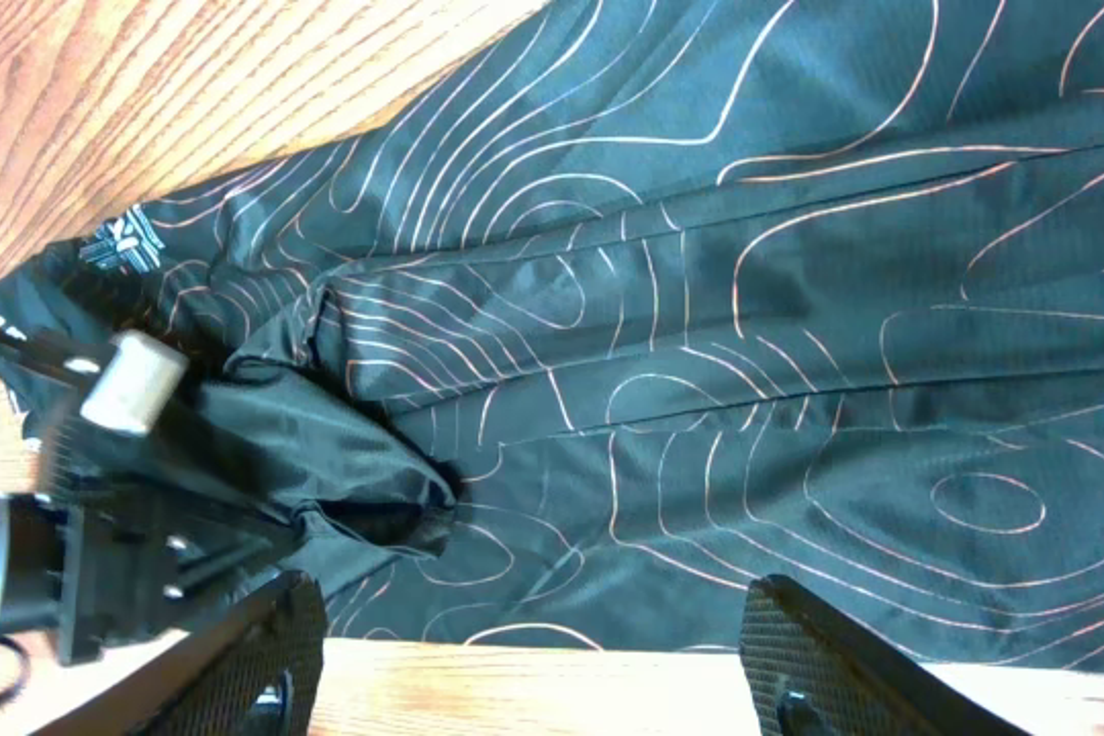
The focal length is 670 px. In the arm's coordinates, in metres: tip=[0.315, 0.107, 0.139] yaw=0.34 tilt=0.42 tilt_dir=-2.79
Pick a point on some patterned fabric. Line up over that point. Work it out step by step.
Patterned fabric: pixel (734, 274)
Spot straight below the gripper: (711, 310)
Error right in the image ≈ 0.007 m
Error up in the image ≈ 0.013 m
Image right, in the arm's axes = (cos(yaw), sin(yaw)) = (cos(0.34), sin(0.34)) = (0.943, 0.333)
Image up, in the arm's axes = (-sin(yaw), cos(yaw)) = (-0.333, 0.943)
Move = error right × image right + error up × image up = 0.007 × (0.943, 0.333) + 0.013 × (-0.333, 0.943) = (0.002, 0.015) m
Target = tip + move = (0.315, 0.107) + (0.002, 0.015) = (0.317, 0.122) m
Length of the move = √(0.002² + 0.015²) = 0.015 m
Lined up already (within 0.02 m)? 0.015 < 0.02, so yes
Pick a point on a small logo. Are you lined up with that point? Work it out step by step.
Small logo: pixel (125, 246)
Spot straight below the gripper: (711, 310)
Error right in the image ≈ -0.282 m
Error up in the image ≈ -0.013 m, ignoring height (the point only appears above the landing spot because of the viewpoint)
Image right, in the arm's axes = (cos(yaw), sin(yaw)) = (cos(0.34), sin(0.34)) = (0.943, 0.333)
Image up, in the arm's axes = (-sin(yaw), cos(yaw)) = (-0.333, 0.943)
Move = error right × image right + error up × image up = -0.282 × (0.943, 0.333) + (-0.013) × (-0.333, 0.943) = (-0.262, -0.106) m
Target = tip + move = (0.315, 0.107) + (-0.262, -0.106) = (0.053, 0.001) m
Length of the move = √((-0.262)² + (-0.106)²) = 0.283 m
Lined up (within 0.02 m)? 0.283 ≥ 0.02, so no
